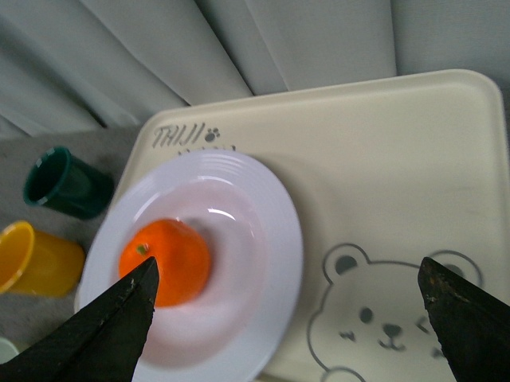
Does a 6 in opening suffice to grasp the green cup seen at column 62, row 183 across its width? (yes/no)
Yes
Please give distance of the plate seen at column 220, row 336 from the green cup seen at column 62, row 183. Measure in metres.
0.250 m
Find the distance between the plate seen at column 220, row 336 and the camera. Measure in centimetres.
25.7 cm
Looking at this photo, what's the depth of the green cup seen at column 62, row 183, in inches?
14.1 in
